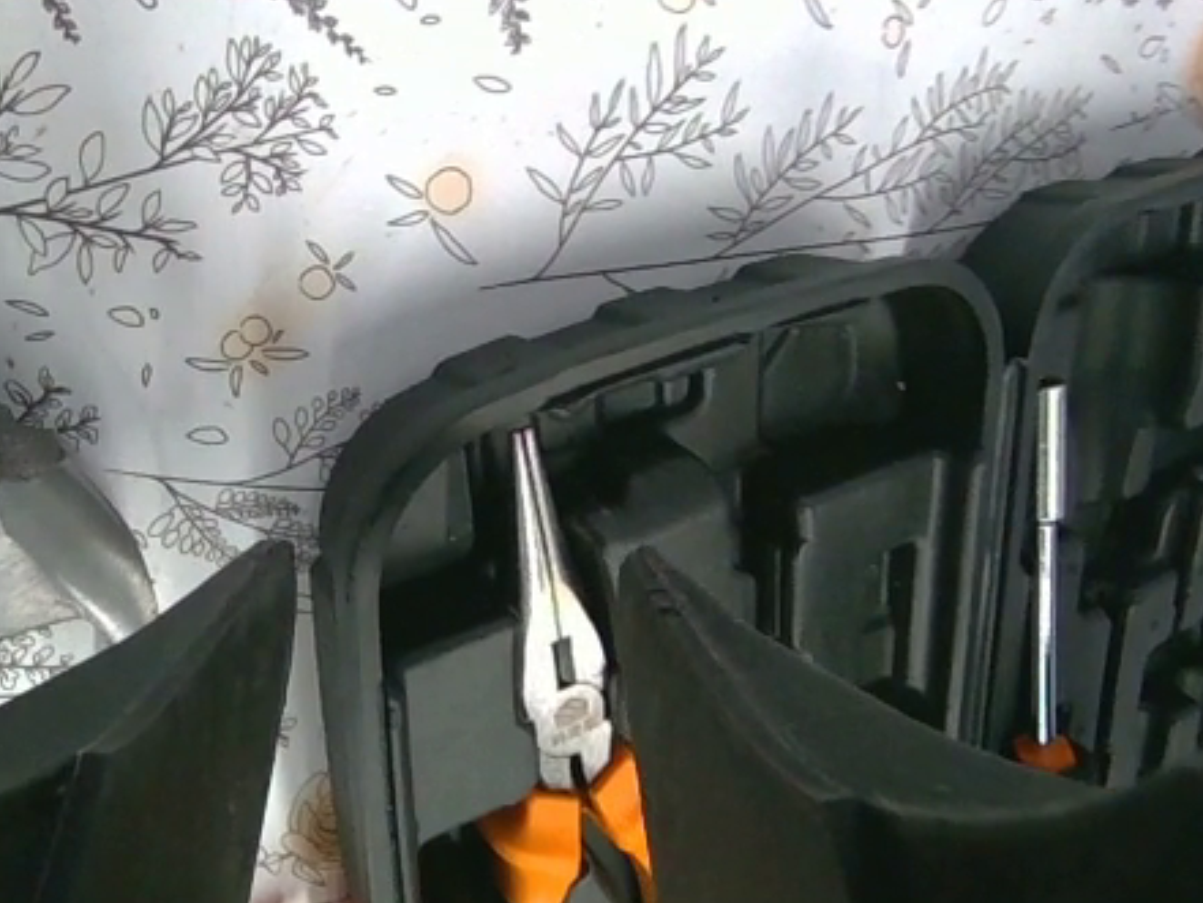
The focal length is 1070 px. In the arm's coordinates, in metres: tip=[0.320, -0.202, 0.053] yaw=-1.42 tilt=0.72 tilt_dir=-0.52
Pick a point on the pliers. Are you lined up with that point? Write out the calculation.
Pliers: at (566, 688)
Spot straight below the gripper: (406, 527)
Gap right in the picture ~ 0.033 m
Gap up in the picture ~ -0.040 m
Picture right, in the arm's axes = (cos(yaw), sin(yaw)) = (cos(-1.42), sin(-1.42)) = (0.150, -0.989)
Picture up, in the arm's axes = (-sin(yaw), cos(yaw)) = (0.989, 0.150)
Move = gap right * picture right + gap up * picture up = 0.033 * (0.150, -0.989) + (-0.040) * (0.989, 0.150) = (-0.035, -0.039) m
Goal = tip + move = (0.320, -0.202) + (-0.035, -0.039) = (0.285, -0.241) m
Distance to move = sqrt((-0.035)**2 + (-0.039)**2) = 0.052 m
Lined up (within 0.02 m)? 0.052 >= 0.02, so no
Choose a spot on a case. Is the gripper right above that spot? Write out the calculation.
Case: at (808, 429)
Spot straight below the gripper: (406, 527)
Gap right in the picture ~ 0.099 m
Gap up in the picture ~ -0.005 m, ignoring height (the point only appears above the landing spot because of the viewpoint)
Picture right, in the arm's axes = (cos(yaw), sin(yaw)) = (cos(-1.42), sin(-1.42)) = (0.150, -0.989)
Picture up, in the arm's axes = (-sin(yaw), cos(yaw)) = (0.989, 0.150)
Move = gap right * picture right + gap up * picture up = 0.099 * (0.150, -0.989) + (-0.005) * (0.989, 0.150) = (0.010, -0.099) m
Goal = tip + move = (0.320, -0.202) + (0.010, -0.099) = (0.330, -0.301) m
Distance to move = sqrt(0.010**2 + (-0.099)**2) = 0.100 m
Lined up (within 0.02 m)? 0.100 >= 0.02, so no
